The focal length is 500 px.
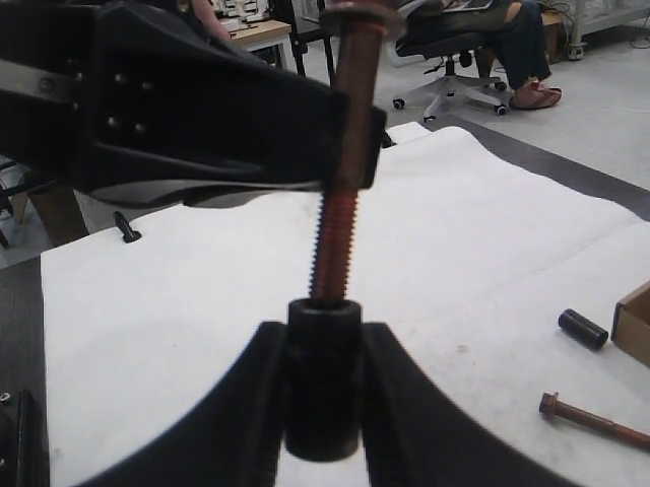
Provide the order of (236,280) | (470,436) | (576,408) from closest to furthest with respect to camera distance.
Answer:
(470,436), (576,408), (236,280)

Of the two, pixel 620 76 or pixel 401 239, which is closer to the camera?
pixel 401 239

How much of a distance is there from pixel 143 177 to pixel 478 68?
3.045 meters

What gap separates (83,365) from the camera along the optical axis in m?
0.476

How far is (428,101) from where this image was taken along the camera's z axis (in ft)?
9.845

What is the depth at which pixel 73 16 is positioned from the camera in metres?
0.142

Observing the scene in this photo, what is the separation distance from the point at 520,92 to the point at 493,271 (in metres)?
2.430

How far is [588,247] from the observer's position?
50.8 cm

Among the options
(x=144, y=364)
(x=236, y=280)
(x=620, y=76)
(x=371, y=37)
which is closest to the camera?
(x=371, y=37)

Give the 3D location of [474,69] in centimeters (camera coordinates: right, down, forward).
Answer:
(91.3, -92.9, 305.2)

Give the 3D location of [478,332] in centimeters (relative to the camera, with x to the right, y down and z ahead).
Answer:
(13.4, 9.6, 43.5)

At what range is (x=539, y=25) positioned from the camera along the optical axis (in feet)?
8.080

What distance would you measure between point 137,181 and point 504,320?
1.258ft

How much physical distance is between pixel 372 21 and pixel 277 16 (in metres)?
1.976

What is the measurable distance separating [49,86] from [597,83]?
3.232 metres

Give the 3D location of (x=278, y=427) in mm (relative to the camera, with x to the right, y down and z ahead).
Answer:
(-9, 42, 102)

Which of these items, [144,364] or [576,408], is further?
[144,364]

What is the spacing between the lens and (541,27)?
2.478m

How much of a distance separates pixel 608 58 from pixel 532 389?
3432 millimetres

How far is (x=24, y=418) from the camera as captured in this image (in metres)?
0.422

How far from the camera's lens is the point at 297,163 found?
11.6cm

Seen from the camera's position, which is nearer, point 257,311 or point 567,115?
point 257,311

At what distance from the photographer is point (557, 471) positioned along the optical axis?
12.79 inches
